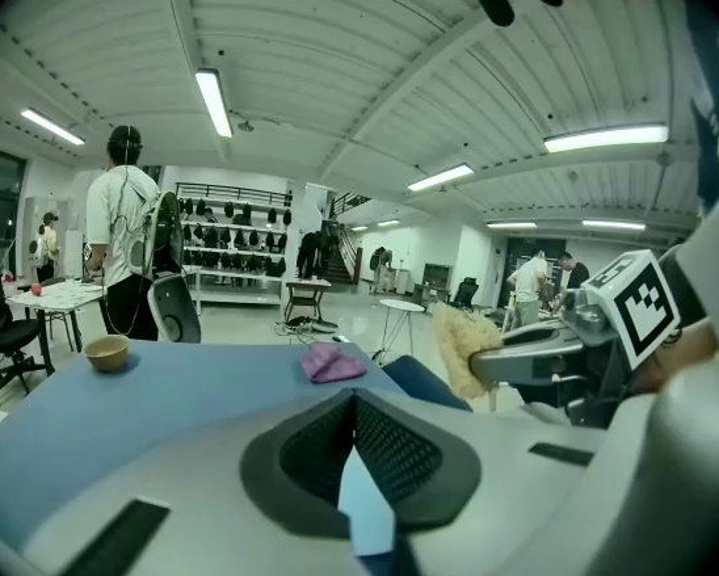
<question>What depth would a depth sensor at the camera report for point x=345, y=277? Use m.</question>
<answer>5.32</answer>
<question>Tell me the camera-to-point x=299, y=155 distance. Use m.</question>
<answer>3.05</answer>
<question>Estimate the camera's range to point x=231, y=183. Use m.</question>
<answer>5.58</answer>
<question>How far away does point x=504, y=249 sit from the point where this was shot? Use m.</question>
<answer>4.91</answer>
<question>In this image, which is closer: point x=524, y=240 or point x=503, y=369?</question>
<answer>point x=503, y=369</answer>
